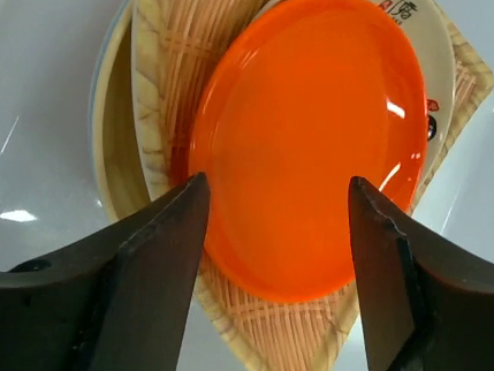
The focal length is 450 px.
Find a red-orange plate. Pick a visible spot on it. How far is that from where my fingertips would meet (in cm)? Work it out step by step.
Where the fingertips would meet: at (277, 187), depth ≈ 14.9 cm
Red-orange plate: at (312, 104), depth ≈ 21.0 cm
Forward = object depth - fingertip depth = 21.0 - 14.9 = 6.1 cm
Right of the fingertips ≈ 1.4 cm
Down from the fingertips ≈ -3.2 cm
Distance = sqrt(forward^2 + right^2 + down^2) = sqrt(6.1^2 + 1.4^2 + (-3.2)^2) = 7.0 cm
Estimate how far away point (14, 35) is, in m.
0.203
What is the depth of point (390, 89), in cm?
23.3
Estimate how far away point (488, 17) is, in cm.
30.7
